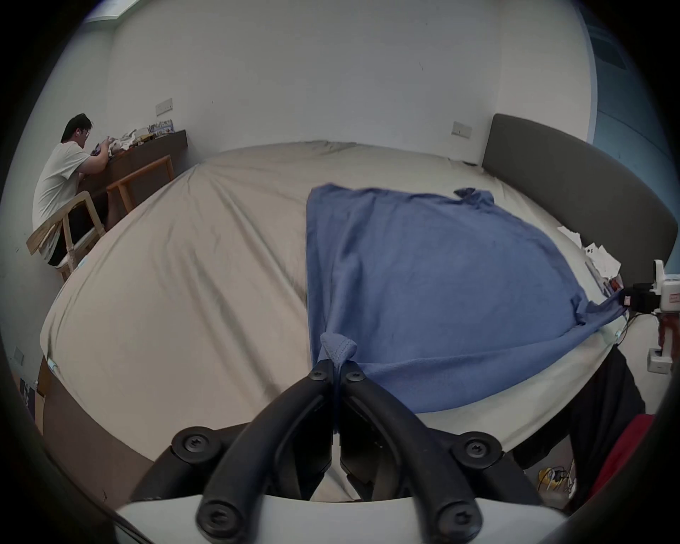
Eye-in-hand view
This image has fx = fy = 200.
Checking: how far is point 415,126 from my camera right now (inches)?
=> 42.6 in
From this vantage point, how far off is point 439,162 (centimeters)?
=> 100.2 cm
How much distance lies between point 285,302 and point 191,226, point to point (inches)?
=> 12.0 in
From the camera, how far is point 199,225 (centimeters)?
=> 34.2 cm
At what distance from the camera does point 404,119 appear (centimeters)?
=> 105.1 cm
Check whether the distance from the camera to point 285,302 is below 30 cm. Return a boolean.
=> true
